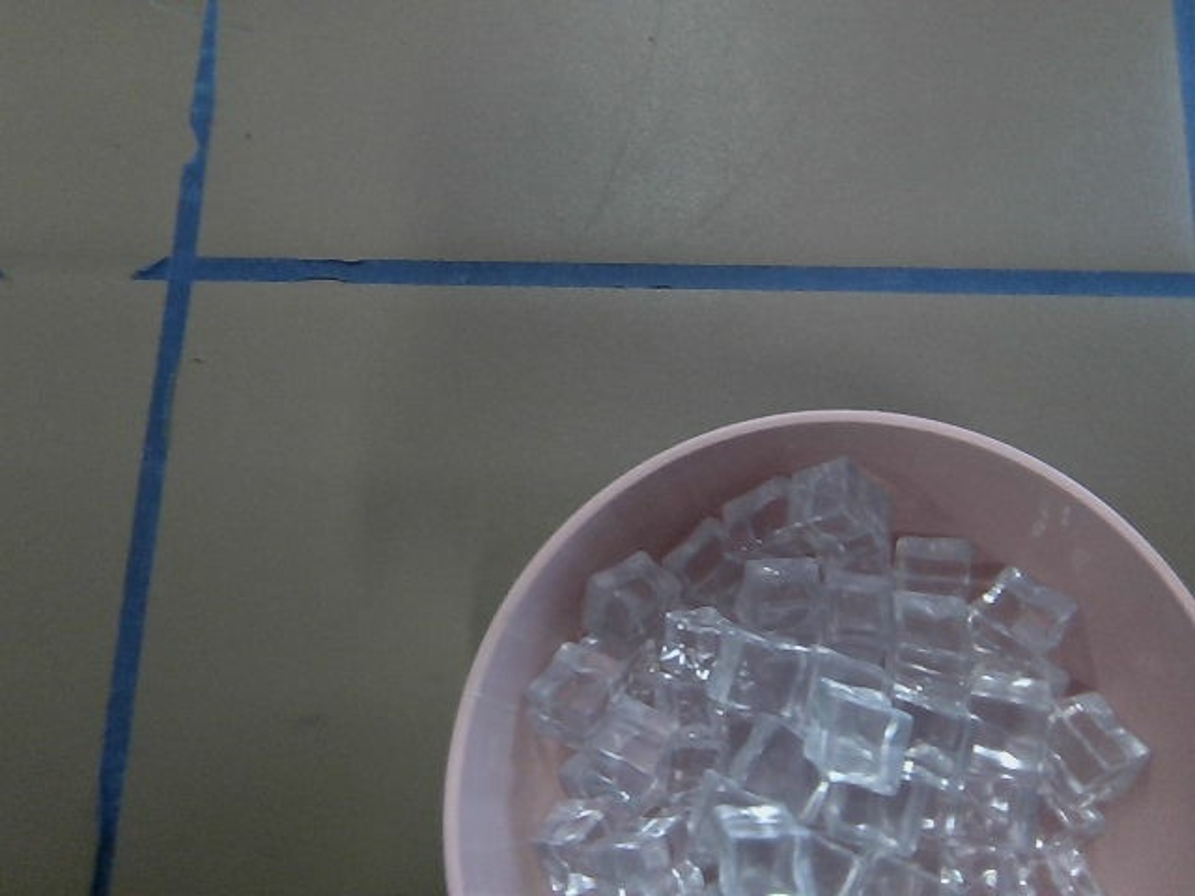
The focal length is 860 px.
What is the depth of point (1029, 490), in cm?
23.3
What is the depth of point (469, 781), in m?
0.222
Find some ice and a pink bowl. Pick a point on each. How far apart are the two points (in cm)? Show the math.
Ice: at (570, 695), depth: about 26.4 cm
Pink bowl: at (960, 484), depth: about 24.9 cm
Gap in the image plane: about 13.0 cm
Depth gap = 26.4 - 24.9 = 1.5 cm
Distance = sqrt(gap in the image plane^2 + depth gap^2) = sqrt(13.0^2 + 1.5^2) = 13.1 cm
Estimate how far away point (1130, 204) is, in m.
0.342
